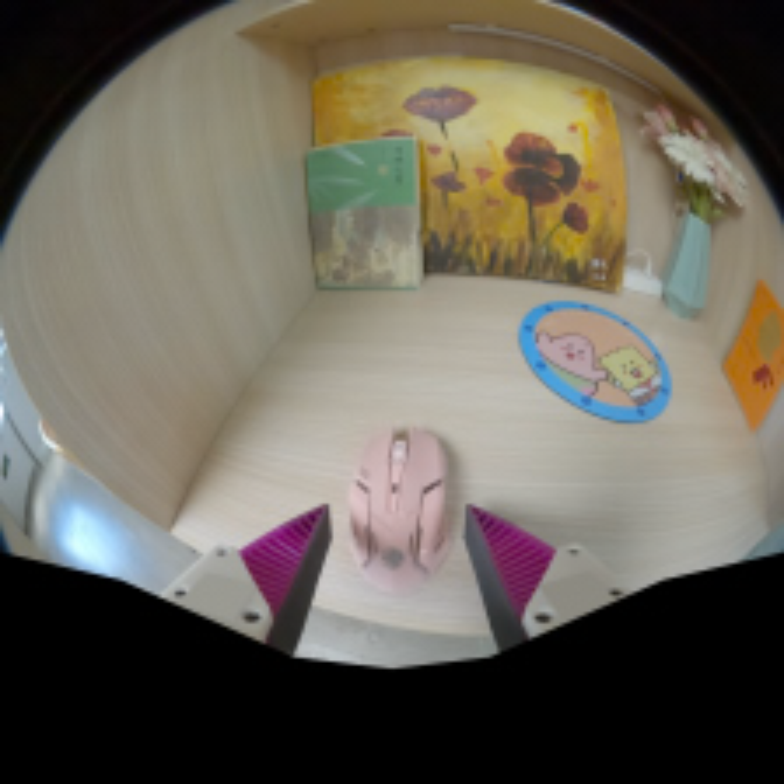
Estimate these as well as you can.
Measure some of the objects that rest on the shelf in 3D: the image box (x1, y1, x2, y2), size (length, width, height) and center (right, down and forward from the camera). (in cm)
- pink computer mouse: [350, 427, 448, 595]; [11.8, 6.1, 4.0]; [0.5, 7.6, 19.8] cm

